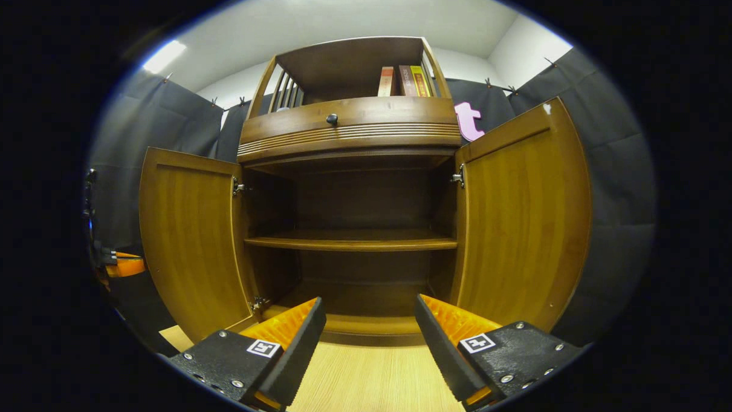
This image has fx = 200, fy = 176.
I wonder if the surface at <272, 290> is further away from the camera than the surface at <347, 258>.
no
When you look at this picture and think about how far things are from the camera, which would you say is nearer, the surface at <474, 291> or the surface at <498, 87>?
I'd say the surface at <474, 291>.
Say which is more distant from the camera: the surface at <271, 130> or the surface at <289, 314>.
I'd go with the surface at <271, 130>.
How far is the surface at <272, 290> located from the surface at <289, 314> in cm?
I'd say 64.3 centimetres.
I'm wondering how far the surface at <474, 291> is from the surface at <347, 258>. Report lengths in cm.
It's about 64.9 centimetres.
